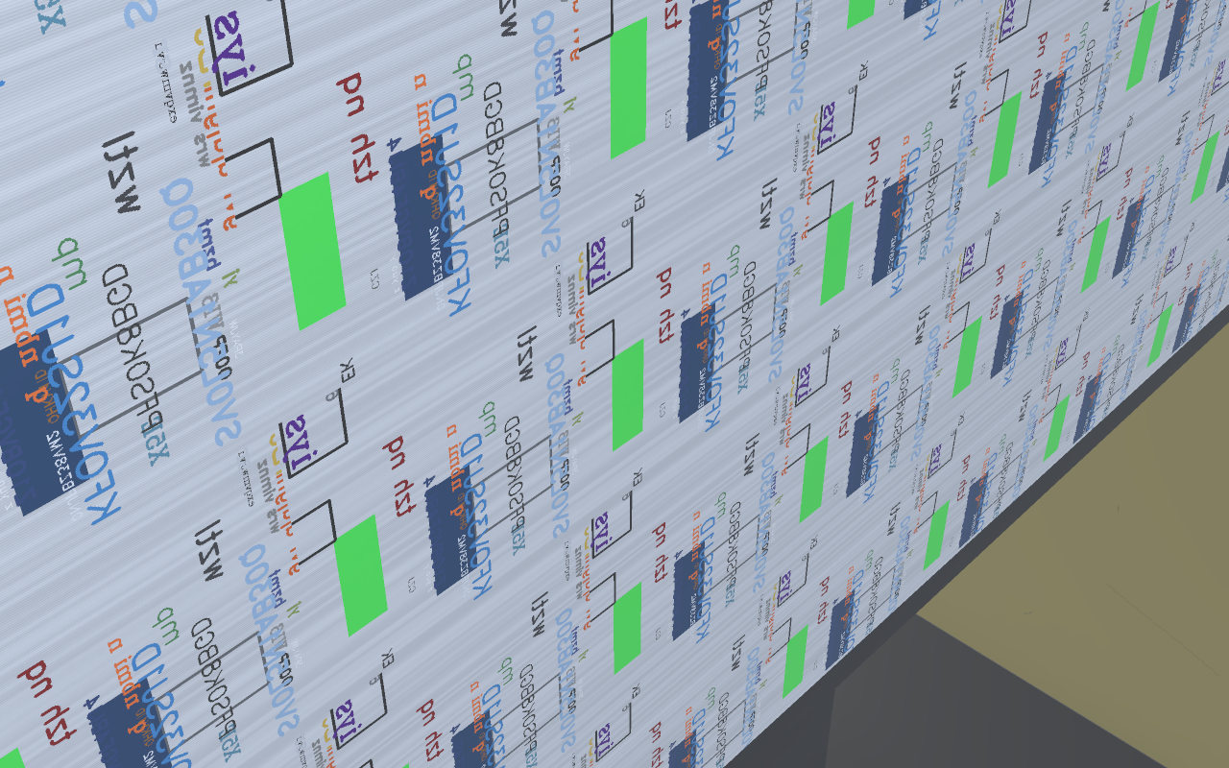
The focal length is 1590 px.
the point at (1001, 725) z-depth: 0.473 m.
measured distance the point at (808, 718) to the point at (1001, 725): 0.090 m.
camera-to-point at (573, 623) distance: 0.280 m.
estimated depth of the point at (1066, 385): 0.417 m.
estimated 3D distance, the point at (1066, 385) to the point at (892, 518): 0.079 m.
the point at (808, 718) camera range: 0.413 m.
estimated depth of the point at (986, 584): 0.532 m.
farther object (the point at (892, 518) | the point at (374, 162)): The point at (892, 518).
